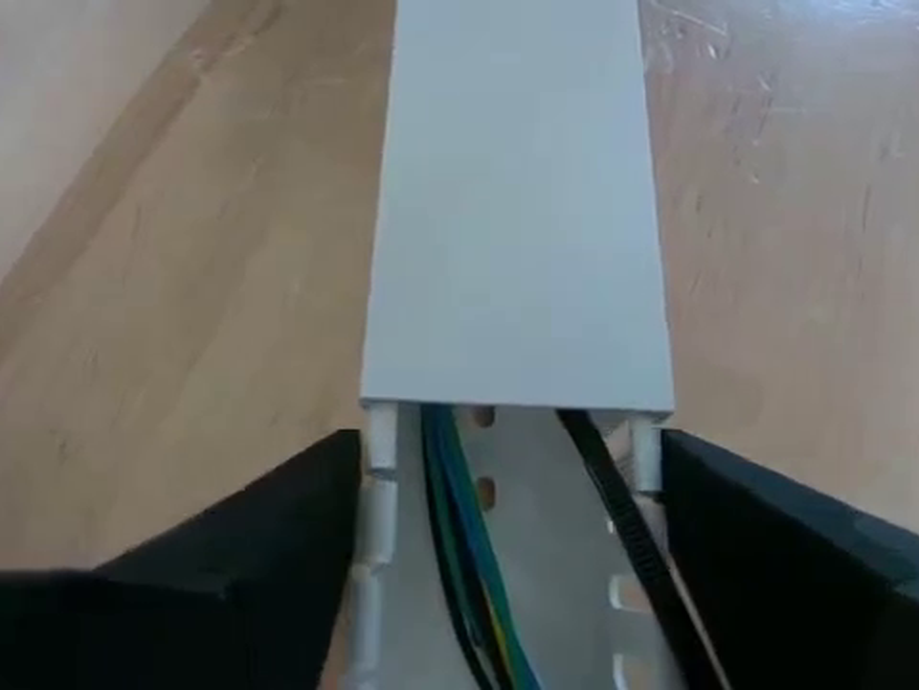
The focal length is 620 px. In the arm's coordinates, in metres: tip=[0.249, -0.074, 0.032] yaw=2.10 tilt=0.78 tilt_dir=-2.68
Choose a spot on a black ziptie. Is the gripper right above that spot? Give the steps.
Black ziptie: pixel (627, 524)
Where the gripper would land: (491, 460)
Error right in the picture ≈ 0.018 m
Error up in the picture ≈ -0.012 m
Picture right, in the arm's axes = (cos(yaw), sin(yaw)) = (cos(2.10), sin(2.10)) = (-0.505, 0.863)
Picture up, in the arm's axes = (-sin(yaw), cos(yaw)) = (-0.863, -0.505)
Move = error right × picture right + error up × picture up = 0.018 × (-0.505, 0.863) + (-0.012) × (-0.863, -0.505) = (0.001, 0.022) m
Goal = tip + move = (0.249, -0.074) + (0.001, 0.022) = (0.250, -0.052) m
Distance to move = √(0.001² + 0.022²) = 0.022 m
Lined up (within 0.02 m)? 0.022 ≥ 0.02, so no
